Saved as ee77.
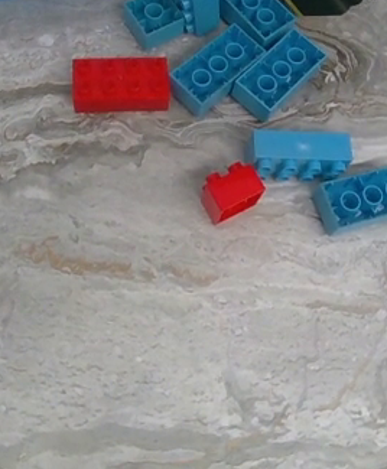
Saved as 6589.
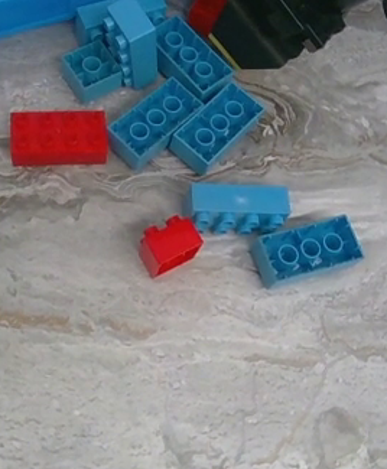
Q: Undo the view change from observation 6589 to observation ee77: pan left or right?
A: Right
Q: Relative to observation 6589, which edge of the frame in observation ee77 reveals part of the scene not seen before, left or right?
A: Left
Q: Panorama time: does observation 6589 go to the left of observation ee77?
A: No
